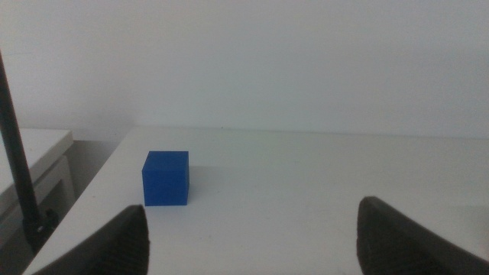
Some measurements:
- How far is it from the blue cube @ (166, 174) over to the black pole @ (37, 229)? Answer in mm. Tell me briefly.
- Estimated: 211 mm.
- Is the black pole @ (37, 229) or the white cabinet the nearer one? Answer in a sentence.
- The black pole sits closer.
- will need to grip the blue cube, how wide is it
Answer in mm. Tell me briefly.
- 55 mm or so.
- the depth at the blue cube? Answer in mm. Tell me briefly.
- About 417 mm from the camera.
